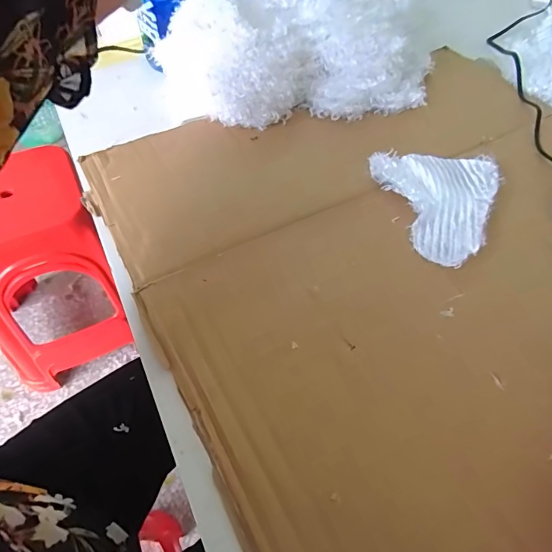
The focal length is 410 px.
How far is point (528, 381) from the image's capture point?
28.0 cm

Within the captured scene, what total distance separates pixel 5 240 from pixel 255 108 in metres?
0.61

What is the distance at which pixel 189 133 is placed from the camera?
0.46m

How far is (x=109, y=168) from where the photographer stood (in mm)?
421

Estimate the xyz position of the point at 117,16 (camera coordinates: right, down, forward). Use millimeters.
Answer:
(-230, -377, 601)

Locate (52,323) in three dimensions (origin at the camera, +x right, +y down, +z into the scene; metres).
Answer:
(-0.675, 0.143, 1.246)

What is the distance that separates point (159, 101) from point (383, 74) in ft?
0.88

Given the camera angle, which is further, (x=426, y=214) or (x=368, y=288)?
(x=426, y=214)

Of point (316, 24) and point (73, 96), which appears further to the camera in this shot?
point (316, 24)

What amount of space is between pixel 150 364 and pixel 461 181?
0.32 meters

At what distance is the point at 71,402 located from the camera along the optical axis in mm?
492

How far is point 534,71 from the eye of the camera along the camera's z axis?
51.9 centimetres

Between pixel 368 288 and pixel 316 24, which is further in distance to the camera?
pixel 316 24

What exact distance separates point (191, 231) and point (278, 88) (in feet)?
0.63

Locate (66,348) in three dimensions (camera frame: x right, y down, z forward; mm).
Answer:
(-515, 178, 1012)

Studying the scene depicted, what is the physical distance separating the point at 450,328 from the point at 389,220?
115 millimetres

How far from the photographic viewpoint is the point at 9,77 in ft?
0.72

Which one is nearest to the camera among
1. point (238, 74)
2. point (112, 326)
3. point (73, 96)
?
point (73, 96)

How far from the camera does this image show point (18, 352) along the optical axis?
0.97 metres

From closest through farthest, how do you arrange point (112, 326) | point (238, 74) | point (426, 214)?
point (426, 214), point (238, 74), point (112, 326)

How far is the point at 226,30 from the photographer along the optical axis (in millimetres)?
432

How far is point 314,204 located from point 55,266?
26.91 inches

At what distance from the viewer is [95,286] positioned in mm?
1330
